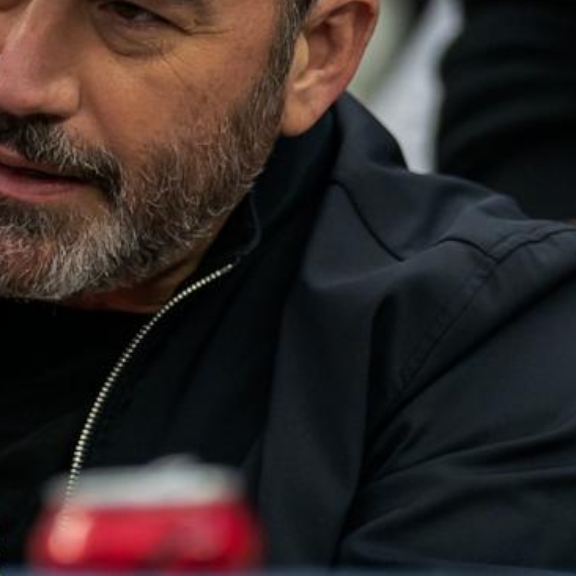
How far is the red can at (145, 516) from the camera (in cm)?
196.2
